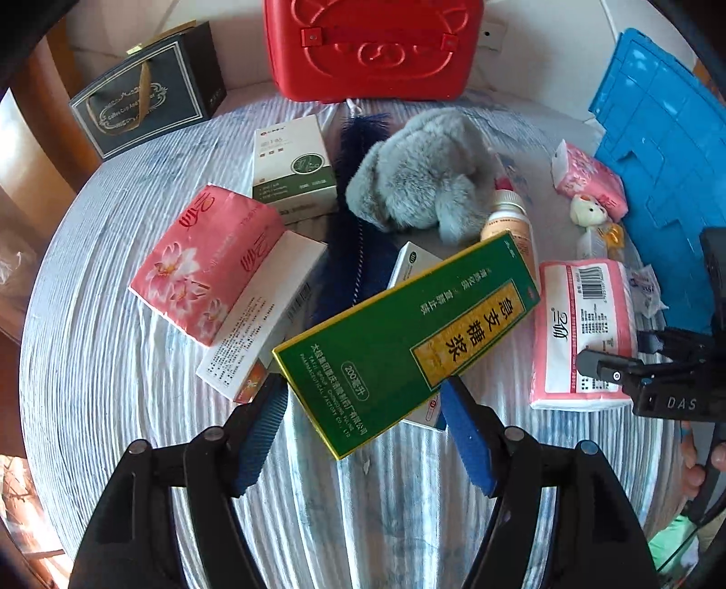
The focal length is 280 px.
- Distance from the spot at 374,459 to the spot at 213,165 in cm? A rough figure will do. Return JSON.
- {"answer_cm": 36}
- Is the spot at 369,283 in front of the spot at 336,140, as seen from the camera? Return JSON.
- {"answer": true}
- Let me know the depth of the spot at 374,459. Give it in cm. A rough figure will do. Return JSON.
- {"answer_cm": 17}
